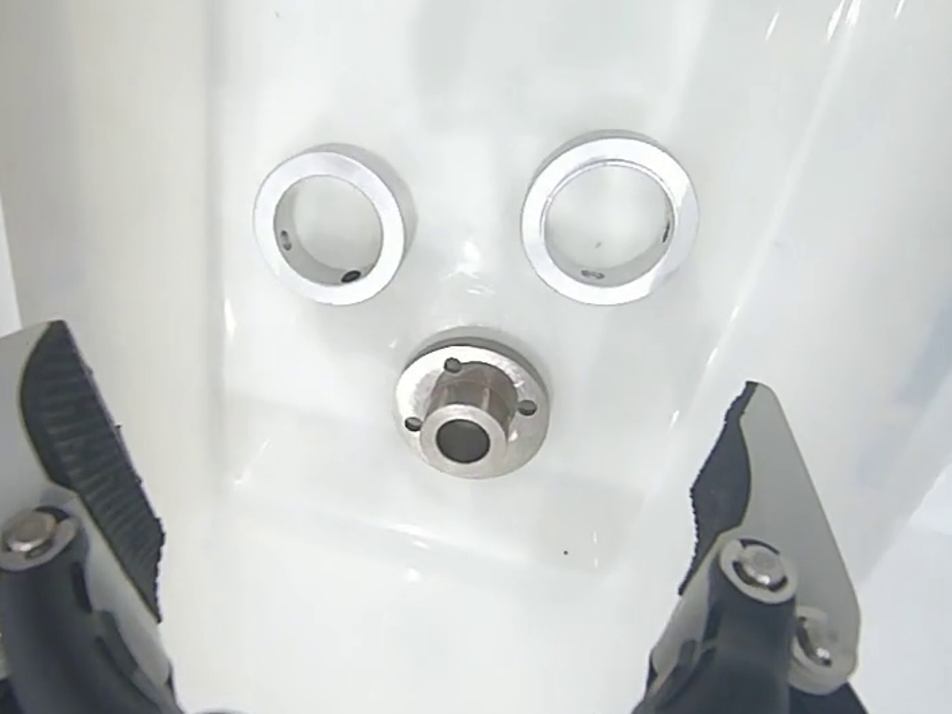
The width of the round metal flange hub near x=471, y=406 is 2 in.
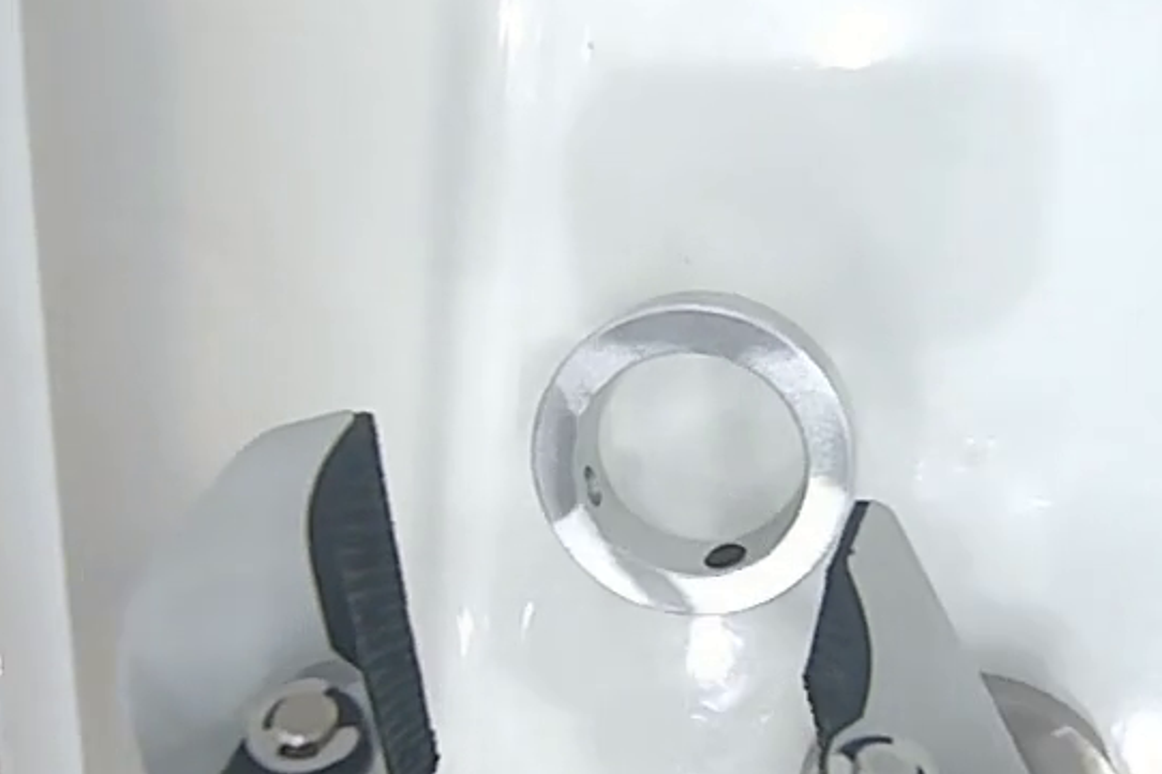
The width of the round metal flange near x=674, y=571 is 2 in.
